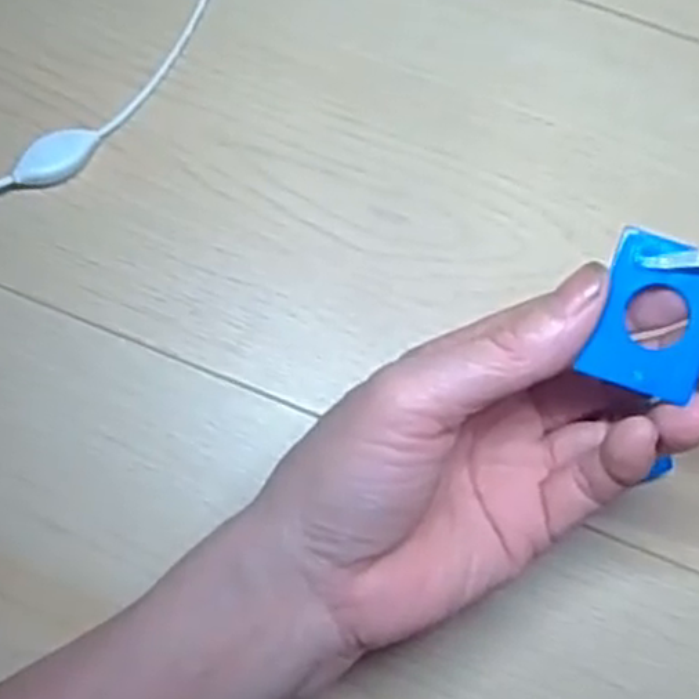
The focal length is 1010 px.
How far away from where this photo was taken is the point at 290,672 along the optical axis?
0.995 ft

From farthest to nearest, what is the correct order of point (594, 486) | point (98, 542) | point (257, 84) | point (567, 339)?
point (257, 84)
point (98, 542)
point (594, 486)
point (567, 339)

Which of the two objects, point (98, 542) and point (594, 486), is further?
point (98, 542)

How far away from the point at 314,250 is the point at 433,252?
46 mm

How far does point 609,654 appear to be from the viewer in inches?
14.82

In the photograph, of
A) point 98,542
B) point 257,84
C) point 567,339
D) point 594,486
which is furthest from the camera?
point 257,84

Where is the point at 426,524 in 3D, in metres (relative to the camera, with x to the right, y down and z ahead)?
(0.023, 0.054, 0.312)

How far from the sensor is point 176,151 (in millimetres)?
409

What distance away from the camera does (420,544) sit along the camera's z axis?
307 millimetres

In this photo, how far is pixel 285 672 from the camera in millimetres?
303

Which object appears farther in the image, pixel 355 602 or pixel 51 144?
pixel 51 144

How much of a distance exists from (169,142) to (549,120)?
0.151m

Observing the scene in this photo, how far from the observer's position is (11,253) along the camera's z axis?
400mm

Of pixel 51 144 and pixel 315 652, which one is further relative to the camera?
pixel 51 144

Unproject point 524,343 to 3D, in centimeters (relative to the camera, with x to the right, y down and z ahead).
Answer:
(4.7, -0.1, 28.2)

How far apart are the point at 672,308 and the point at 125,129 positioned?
0.229 metres

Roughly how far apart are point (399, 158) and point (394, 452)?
165 millimetres

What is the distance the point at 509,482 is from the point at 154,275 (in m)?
0.165

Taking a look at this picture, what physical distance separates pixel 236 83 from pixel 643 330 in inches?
7.95

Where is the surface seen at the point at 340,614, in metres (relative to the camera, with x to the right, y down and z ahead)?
(-0.003, 0.079, 0.299)

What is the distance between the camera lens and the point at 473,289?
39.8 centimetres

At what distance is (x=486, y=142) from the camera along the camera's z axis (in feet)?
1.364

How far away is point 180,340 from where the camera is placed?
0.394m
